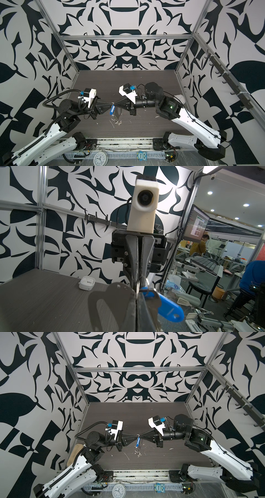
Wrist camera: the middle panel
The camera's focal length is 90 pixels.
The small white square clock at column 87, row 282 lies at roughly 64.1 cm from the camera.
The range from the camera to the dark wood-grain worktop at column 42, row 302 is 48.3 cm.
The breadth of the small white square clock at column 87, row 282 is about 9.5 cm.
